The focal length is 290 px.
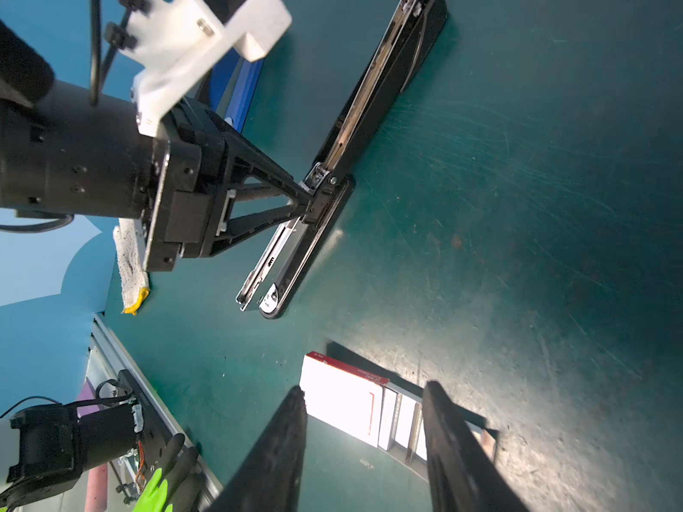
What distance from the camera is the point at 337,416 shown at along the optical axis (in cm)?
21.6

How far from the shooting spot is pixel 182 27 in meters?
0.127

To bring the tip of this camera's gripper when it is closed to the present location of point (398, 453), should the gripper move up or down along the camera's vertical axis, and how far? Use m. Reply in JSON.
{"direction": "down", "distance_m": 0.078}

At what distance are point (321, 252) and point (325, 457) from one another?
155 mm

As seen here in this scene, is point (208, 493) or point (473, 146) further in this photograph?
point (208, 493)

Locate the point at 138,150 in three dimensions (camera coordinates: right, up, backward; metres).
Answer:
(-0.096, 0.047, -0.139)

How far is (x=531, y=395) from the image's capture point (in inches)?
6.08

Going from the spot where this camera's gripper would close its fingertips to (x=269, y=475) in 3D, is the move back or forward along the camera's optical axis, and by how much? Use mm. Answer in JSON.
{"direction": "back", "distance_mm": 33}

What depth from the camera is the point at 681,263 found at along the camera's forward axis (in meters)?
0.119

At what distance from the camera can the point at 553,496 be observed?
0.485 feet

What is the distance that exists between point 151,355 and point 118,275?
21.8 centimetres

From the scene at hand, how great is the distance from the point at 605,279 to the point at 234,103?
0.376 meters

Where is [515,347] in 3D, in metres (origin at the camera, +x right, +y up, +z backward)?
(0.099, -0.048, -0.160)

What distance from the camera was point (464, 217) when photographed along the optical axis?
0.589 ft

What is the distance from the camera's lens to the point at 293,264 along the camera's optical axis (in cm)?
25.8

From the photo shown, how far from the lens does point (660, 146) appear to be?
0.123 metres

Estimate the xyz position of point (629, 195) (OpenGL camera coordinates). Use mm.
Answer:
(141, 28, -130)

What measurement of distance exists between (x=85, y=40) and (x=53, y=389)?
64.4cm

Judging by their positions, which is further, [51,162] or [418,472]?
[418,472]

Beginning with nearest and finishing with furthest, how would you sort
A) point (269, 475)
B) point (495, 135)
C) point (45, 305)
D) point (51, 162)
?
1. point (269, 475)
2. point (51, 162)
3. point (495, 135)
4. point (45, 305)

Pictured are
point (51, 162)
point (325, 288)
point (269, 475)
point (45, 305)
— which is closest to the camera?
point (269, 475)

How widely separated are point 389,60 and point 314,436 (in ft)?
0.919

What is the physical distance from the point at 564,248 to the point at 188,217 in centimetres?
19.9

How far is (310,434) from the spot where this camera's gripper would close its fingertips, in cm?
18.5

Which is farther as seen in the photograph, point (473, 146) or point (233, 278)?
point (233, 278)

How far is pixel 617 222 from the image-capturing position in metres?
0.133

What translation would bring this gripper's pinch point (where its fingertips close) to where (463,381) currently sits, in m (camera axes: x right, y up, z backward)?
(0.071, -0.028, -0.080)
